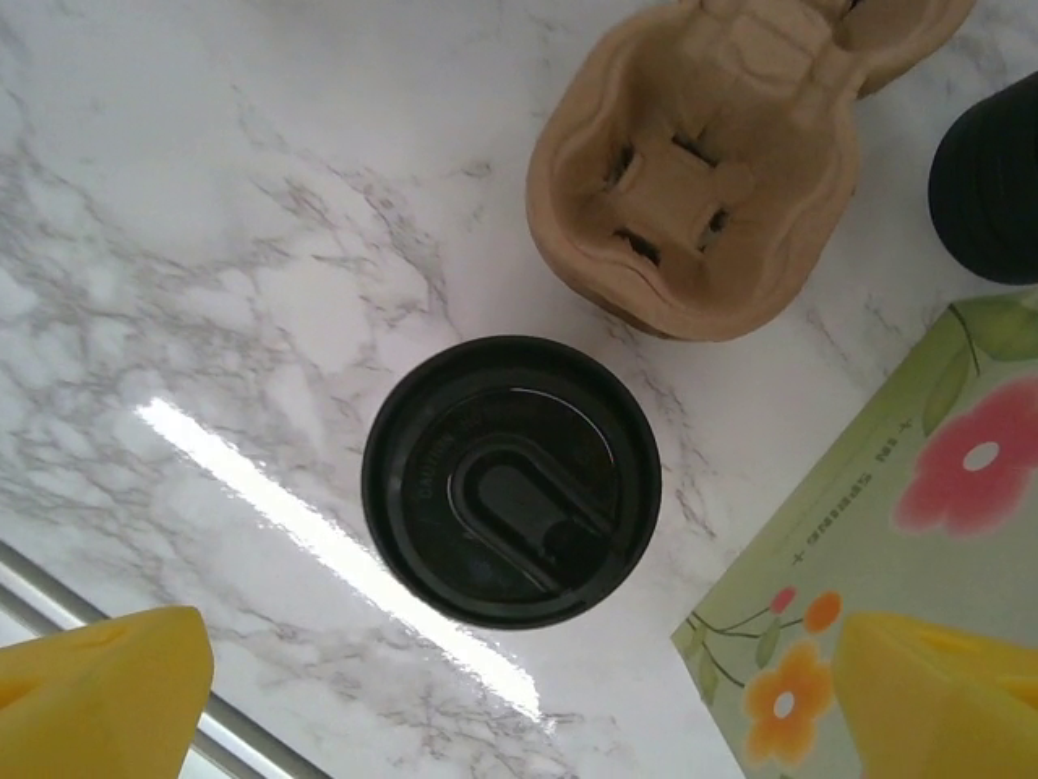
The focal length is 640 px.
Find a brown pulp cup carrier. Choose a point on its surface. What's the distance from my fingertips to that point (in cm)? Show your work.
Where the fingertips would meet: at (522, 641), depth ≈ 9.3 cm
Brown pulp cup carrier: at (693, 166), depth ≈ 26.1 cm
Forward = object depth - fingertip depth = 26.1 - 9.3 = 16.8 cm
Right of the fingertips ≈ 7.1 cm
Down from the fingertips ≈ -13.0 cm
Straight-line distance = √(forward² + right² + down²) = √(16.8² + 7.1² + (-13.0)²) = 22.4 cm
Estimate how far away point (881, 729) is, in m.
0.083
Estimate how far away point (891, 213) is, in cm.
29.4
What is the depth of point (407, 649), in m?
0.305
